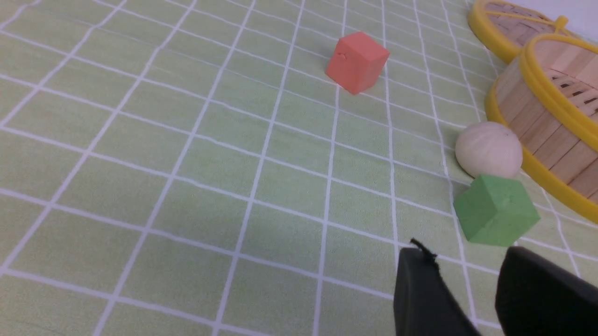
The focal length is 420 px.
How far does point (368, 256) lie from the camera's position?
25.4cm

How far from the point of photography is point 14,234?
198 mm

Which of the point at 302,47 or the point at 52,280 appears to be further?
the point at 302,47

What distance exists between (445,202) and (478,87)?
20.2 centimetres

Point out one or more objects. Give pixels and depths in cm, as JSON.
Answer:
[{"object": "table", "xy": [187, 163], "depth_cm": 25.8}, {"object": "beige bun", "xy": [488, 149], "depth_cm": 32.0}, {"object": "steamer basket", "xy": [537, 70], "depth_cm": 36.6}]

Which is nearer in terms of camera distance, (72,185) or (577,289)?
(577,289)

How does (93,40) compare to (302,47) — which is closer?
(93,40)

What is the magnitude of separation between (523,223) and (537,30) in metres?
0.379

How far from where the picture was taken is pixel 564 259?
0.309m

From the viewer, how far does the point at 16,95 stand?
25.2 centimetres

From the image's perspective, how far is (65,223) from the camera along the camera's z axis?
208 mm

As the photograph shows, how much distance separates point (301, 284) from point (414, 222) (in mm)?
99

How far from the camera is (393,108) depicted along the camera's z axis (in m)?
0.373

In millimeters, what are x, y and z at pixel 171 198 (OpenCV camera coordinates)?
(-73, 14, 237)

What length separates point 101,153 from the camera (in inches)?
9.57

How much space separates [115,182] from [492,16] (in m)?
0.531

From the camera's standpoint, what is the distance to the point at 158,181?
0.242 metres

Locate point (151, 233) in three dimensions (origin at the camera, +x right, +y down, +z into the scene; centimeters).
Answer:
(-7.8, 3.1, 21.9)
